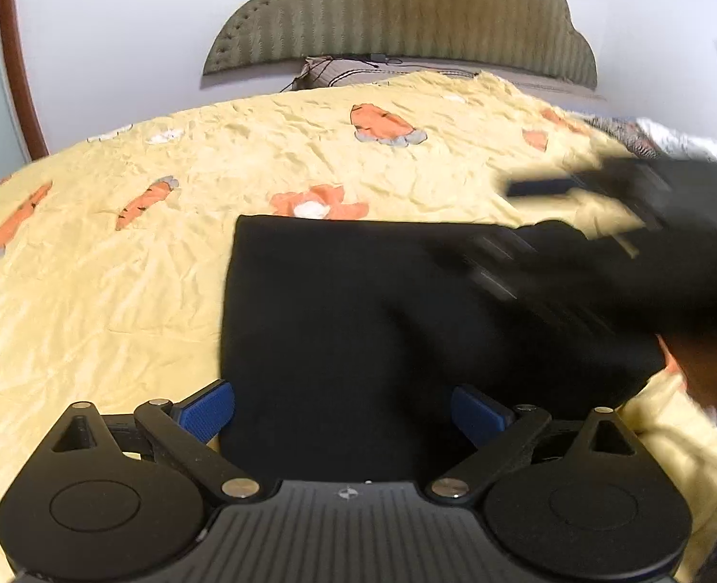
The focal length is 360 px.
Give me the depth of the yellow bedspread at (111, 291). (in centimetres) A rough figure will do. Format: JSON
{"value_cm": 24}
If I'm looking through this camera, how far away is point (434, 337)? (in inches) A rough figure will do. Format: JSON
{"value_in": 8}
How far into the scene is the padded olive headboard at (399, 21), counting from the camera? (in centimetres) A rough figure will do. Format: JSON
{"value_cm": 113}
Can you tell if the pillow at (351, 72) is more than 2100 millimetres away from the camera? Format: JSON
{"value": false}
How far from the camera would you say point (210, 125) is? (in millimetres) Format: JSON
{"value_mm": 512}
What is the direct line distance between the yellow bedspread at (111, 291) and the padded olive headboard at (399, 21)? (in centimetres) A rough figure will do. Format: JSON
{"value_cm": 146}
